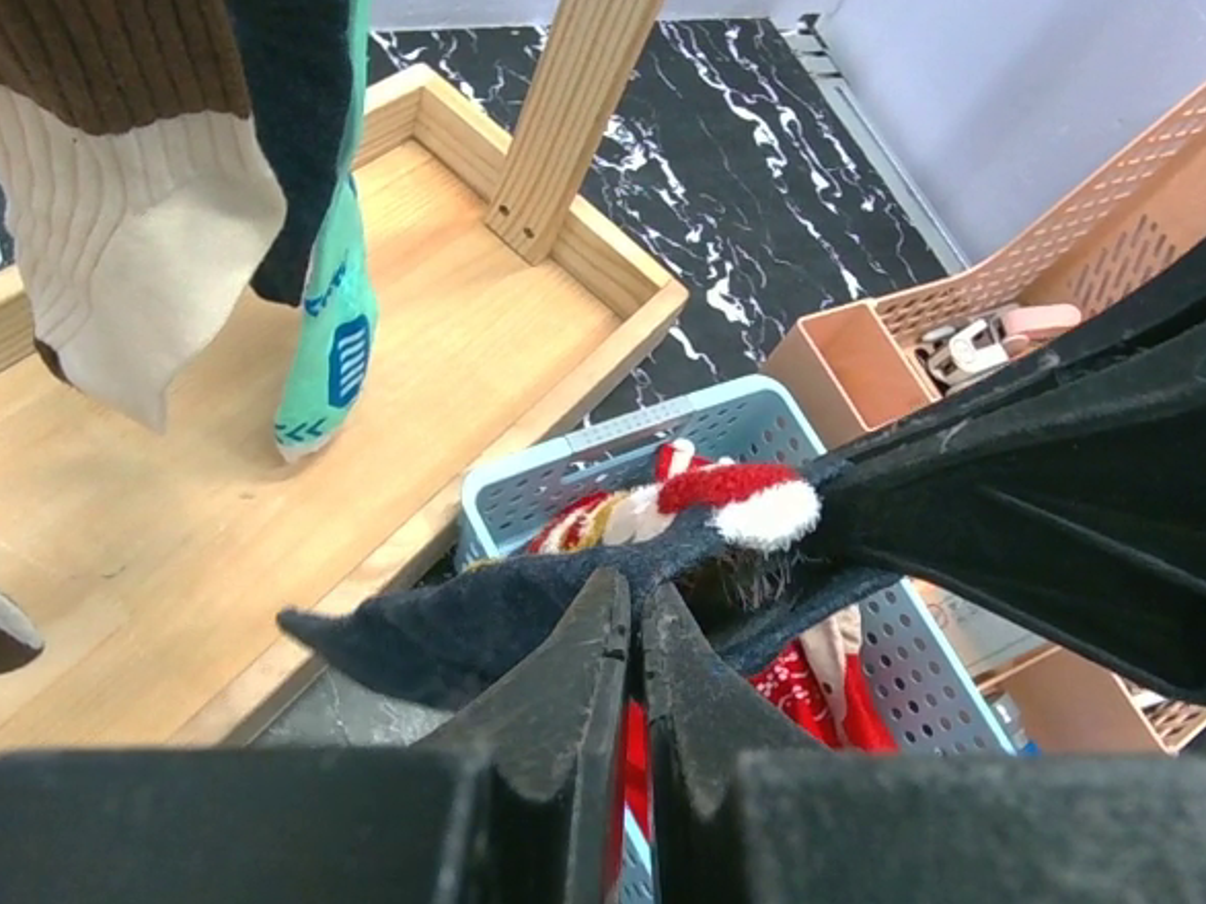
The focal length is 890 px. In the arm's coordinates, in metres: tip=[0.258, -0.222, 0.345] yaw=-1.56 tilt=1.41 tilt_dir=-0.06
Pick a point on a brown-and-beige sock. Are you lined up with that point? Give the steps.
Brown-and-beige sock: at (91, 70)
Spot straight below the gripper: (387, 847)
Offset right in the image ≈ -0.121 m
Offset up in the image ≈ 0.125 m
Image right, in the arm's axes = (cos(yaw), sin(yaw)) = (cos(-1.56), sin(-1.56)) = (0.011, -1.000)
Image up, in the arm's axes = (-sin(yaw), cos(yaw)) = (1.000, 0.011)
Move = offset right × image right + offset up × image up = -0.121 × (0.011, -1.000) + 0.125 × (1.000, 0.011) = (0.124, 0.122) m
Target = tip + move = (0.258, -0.222) + (0.124, 0.122) = (0.382, -0.100) m
Length of the move = √(0.124² + 0.122²) = 0.174 m
Lined up (within 0.02 m)? 0.174 ≥ 0.02, so no
